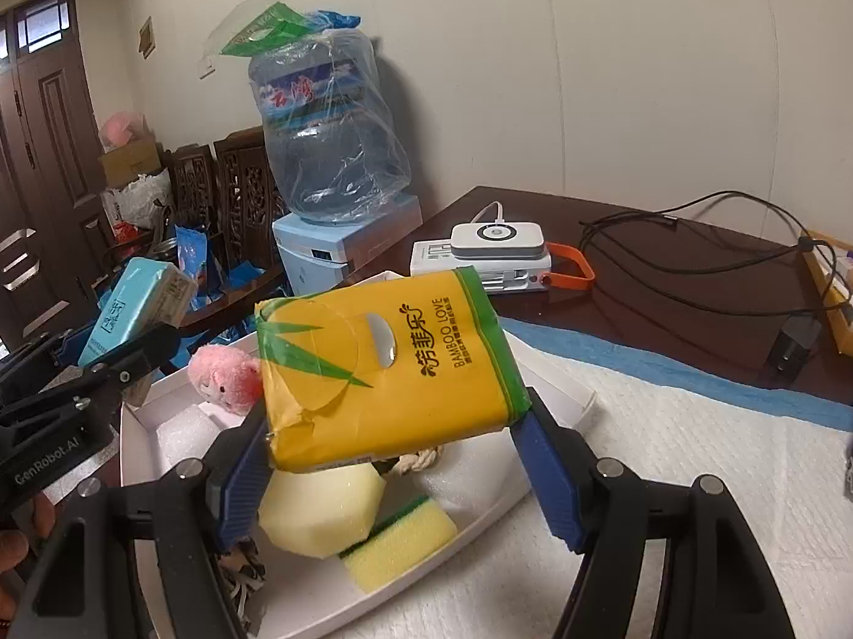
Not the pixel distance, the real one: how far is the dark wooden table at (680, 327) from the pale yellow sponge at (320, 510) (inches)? 13.8 in.
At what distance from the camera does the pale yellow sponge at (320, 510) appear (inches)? 6.0 in.
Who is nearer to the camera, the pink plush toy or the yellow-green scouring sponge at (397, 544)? The yellow-green scouring sponge.
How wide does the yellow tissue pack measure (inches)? 2.8 in.
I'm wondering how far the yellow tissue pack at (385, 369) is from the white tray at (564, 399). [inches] 7.5 in.
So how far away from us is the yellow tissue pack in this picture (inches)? 4.0 in.
